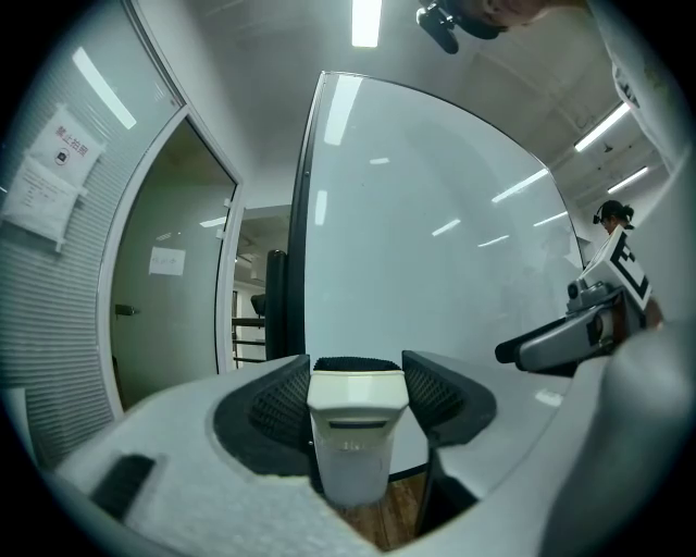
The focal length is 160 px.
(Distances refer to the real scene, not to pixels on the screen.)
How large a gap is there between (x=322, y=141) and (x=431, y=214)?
202 mm

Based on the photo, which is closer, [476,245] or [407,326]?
[407,326]

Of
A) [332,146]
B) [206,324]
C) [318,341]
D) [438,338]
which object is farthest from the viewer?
[206,324]

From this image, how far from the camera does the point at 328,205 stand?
0.637 ft

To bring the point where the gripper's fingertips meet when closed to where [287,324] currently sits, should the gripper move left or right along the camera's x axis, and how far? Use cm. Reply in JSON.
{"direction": "left", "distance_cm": 7.3}

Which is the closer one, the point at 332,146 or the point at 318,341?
the point at 318,341

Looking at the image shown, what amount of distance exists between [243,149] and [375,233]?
200.4cm

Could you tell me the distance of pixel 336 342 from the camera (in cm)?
16.8

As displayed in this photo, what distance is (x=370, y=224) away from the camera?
0.650 feet

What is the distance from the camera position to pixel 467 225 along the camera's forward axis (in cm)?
22.5

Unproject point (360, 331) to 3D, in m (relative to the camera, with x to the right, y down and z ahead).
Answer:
(0.011, 0.059, 0.174)

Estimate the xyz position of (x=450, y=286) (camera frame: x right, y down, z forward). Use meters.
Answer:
(0.135, 0.012, 0.202)

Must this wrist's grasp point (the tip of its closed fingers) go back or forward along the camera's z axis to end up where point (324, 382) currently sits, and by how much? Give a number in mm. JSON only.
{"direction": "back", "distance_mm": 41}

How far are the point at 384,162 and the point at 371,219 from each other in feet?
0.361

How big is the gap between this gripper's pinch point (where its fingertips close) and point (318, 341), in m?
0.071

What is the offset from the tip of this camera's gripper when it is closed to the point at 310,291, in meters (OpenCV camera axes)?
(-0.051, -0.039, 0.063)

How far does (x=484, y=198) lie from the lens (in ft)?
0.806

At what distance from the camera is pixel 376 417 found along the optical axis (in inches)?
2.40

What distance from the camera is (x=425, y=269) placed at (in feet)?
0.656

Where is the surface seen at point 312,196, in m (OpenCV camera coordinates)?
(-0.048, -0.103, 0.193)

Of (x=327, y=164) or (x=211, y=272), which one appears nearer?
(x=327, y=164)

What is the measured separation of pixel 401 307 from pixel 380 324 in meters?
0.033

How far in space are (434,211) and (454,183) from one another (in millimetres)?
92

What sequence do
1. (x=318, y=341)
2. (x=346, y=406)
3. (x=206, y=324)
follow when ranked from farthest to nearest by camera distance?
(x=206, y=324) → (x=318, y=341) → (x=346, y=406)

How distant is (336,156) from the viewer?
0.210 meters

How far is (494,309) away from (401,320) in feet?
0.552

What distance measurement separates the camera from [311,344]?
163 millimetres
